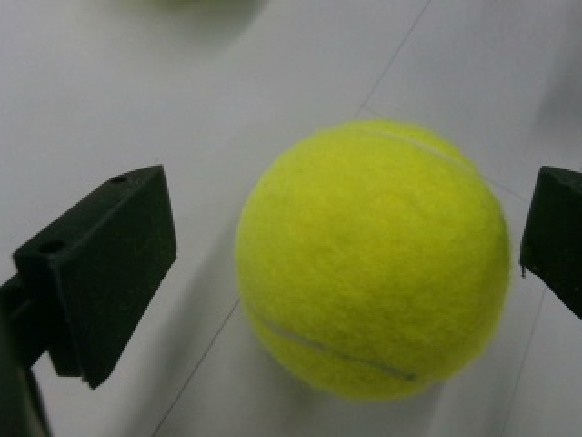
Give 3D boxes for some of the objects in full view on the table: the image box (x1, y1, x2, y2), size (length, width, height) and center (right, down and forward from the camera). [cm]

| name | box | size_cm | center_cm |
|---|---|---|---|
| yellow tennis ball | [235, 120, 509, 399] | [5.4, 5.1, 6.4] | [1.4, 1.4, 9.8] |

